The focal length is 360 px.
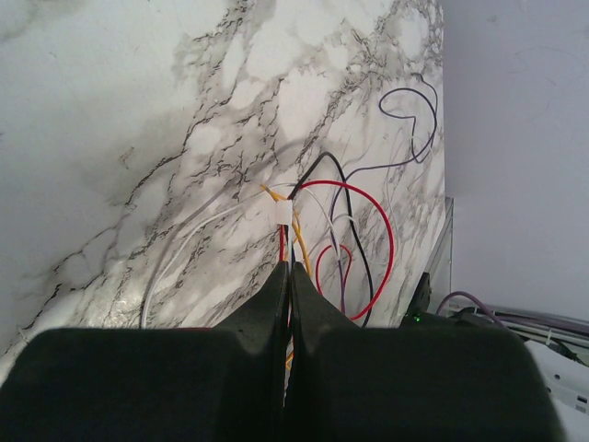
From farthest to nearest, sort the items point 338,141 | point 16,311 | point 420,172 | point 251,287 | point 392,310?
point 420,172 → point 392,310 → point 338,141 → point 251,287 → point 16,311

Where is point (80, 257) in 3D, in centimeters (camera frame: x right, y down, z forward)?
(-7.7, 1.3, 12.8)

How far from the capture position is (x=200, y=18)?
159mm

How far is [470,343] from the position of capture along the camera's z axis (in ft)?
0.108

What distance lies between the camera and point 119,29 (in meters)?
0.130

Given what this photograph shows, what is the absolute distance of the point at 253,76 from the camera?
0.631 feet

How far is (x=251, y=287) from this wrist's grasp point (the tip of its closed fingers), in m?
0.069

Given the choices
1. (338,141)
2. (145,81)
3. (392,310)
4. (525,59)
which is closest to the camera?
(145,81)

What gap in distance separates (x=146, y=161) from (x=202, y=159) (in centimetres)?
3.0

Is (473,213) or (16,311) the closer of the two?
(16,311)

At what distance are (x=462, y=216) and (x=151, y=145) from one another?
0.714 meters

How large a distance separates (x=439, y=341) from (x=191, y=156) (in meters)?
0.150

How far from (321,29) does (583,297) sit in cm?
76.8

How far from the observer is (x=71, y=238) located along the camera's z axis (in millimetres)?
125

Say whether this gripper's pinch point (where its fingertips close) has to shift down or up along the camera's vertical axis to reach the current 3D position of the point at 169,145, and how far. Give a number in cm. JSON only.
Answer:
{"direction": "up", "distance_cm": 5.1}

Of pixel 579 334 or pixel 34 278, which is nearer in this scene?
pixel 34 278

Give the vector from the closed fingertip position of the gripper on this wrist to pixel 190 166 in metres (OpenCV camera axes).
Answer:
(-0.041, -0.044, 0.015)

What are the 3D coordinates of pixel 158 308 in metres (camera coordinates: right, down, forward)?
(-0.060, 0.038, 0.159)

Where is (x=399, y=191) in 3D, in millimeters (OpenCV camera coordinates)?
(124, -37, 424)

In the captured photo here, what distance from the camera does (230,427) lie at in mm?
37

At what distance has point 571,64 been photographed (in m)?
0.519

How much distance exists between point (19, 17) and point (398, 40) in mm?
343

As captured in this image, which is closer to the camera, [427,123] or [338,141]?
[338,141]

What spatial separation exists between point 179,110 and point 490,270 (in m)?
0.791

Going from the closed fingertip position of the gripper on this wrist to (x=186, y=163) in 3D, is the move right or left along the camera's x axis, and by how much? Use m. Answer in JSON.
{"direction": "left", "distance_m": 0.042}

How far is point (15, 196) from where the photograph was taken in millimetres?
110

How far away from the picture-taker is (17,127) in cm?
10.8
